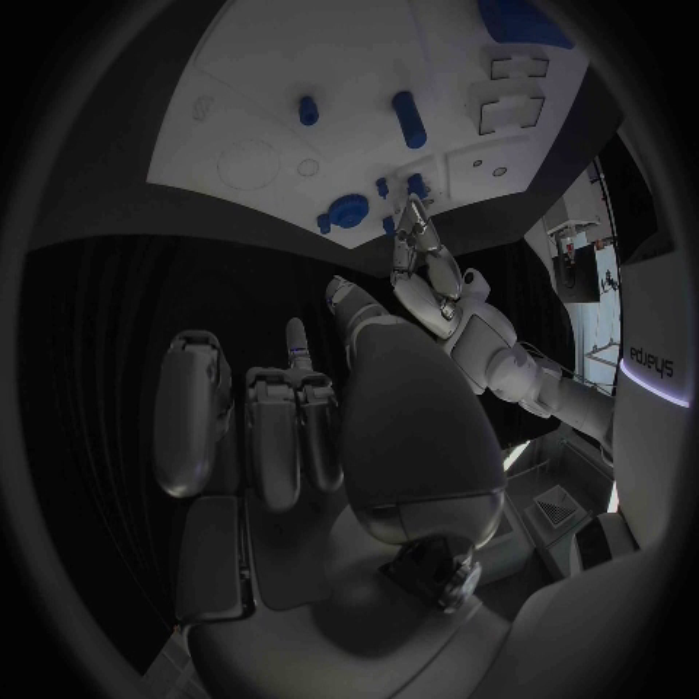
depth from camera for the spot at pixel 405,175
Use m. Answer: 0.204 m
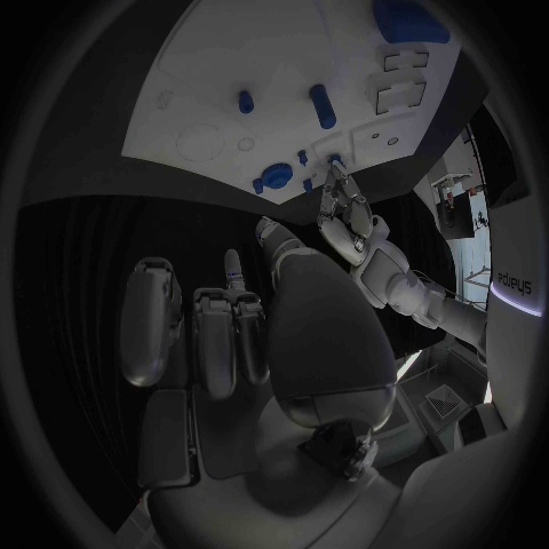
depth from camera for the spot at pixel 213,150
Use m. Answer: 0.178 m
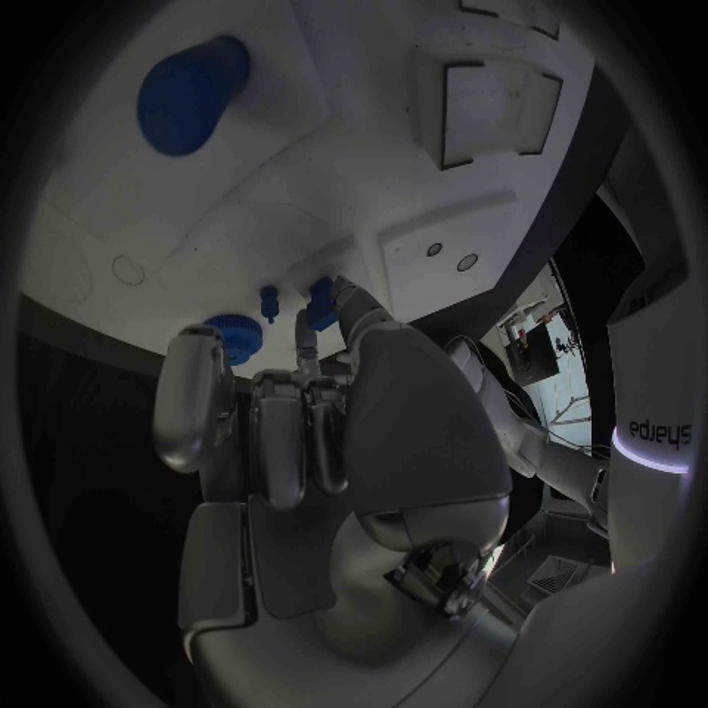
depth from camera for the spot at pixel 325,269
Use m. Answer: 0.131 m
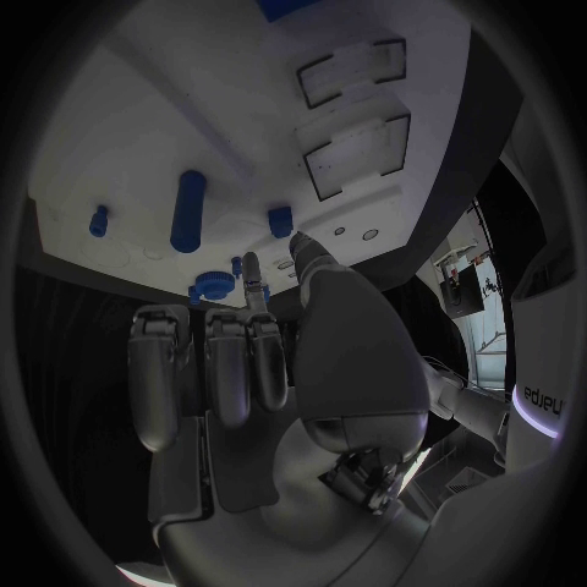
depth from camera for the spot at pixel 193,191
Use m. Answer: 0.076 m
